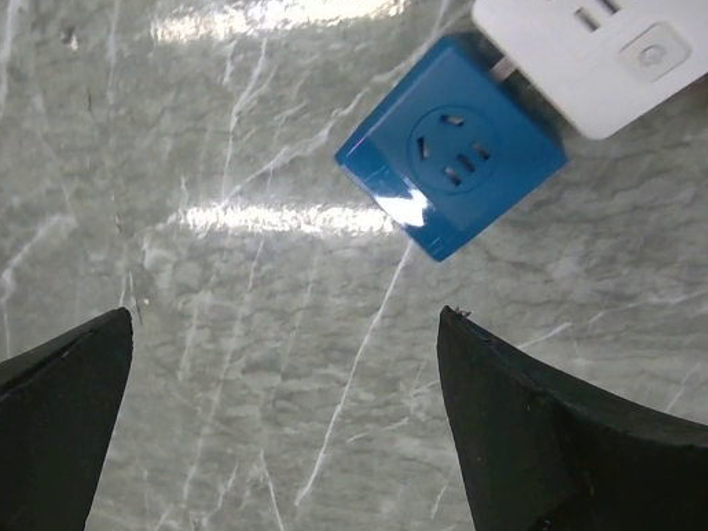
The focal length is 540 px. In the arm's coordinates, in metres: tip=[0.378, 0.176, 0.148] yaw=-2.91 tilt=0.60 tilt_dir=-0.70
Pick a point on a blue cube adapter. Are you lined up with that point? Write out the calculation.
Blue cube adapter: at (447, 154)
Where the gripper would land if lowered vertically: (395, 192)
Offset right in the image ≈ 0.031 m
Offset up in the image ≈ 0.034 m
Image right, in the arm's axes = (cos(yaw), sin(yaw)) = (cos(-2.91), sin(-2.91)) = (-0.973, -0.230)
Image up, in the arm's axes = (-sin(yaw), cos(yaw)) = (0.230, -0.973)
Move = offset right × image right + offset up × image up = 0.031 × (-0.973, -0.230) + 0.034 × (0.230, -0.973) = (-0.022, -0.040) m
Goal = tip + move = (0.378, 0.176) + (-0.022, -0.040) = (0.356, 0.136) m
Distance to move = √((-0.022)² + (-0.040)²) = 0.046 m
Lined up (within 0.02 m)? 0.046 ≥ 0.02, so no
